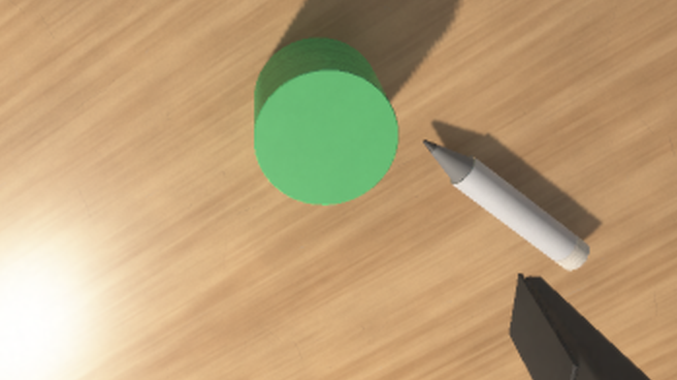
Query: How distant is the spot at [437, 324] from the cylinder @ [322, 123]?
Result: 13.7 cm.
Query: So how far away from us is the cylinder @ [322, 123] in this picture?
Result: 27.4 cm.
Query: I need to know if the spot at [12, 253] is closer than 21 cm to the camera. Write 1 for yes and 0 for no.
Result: 0
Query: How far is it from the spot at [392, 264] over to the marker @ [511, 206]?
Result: 5.8 cm.
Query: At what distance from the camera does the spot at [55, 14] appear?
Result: 29.5 cm.
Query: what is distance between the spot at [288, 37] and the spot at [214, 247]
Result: 9.8 cm.
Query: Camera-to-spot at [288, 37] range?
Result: 30.8 cm.
